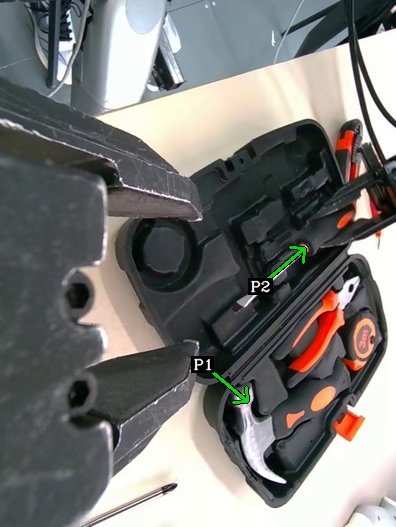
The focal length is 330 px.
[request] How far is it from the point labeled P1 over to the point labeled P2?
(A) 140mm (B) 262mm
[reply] (A) 140mm
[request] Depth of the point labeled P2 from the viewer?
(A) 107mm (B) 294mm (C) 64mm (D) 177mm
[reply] (B) 294mm
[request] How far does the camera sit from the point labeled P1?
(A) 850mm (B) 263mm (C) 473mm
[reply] (B) 263mm
